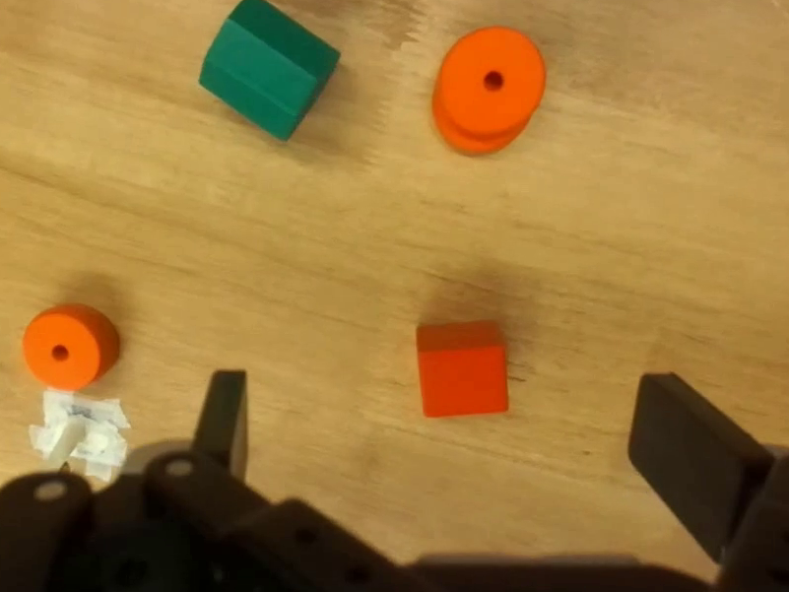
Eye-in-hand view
in this photo, which way does the white scrap have to slide to end up at the orange round block seen at (491, 80): right or left?

right

Which way does the white scrap have to go in the picture to reach the orange round block seen at (491, 80)? Up or down?

up

In the image, to move the red block seen at (464, 346) to the green block seen at (267, 70), is the direction down or up?

up

Estimate the width of the red block seen at (464, 346): is it above 0.02 m?

Yes.

Which way must the white scrap move to reach the red block seen at (464, 346), left or right?

right

Judging by the photo, is the green block seen at (267, 70) more to the left or more to the right than the orange round block seen at (491, 80)?

left

Compared with 0.08 m, is the orange round block seen at (491, 80) wider?

No.

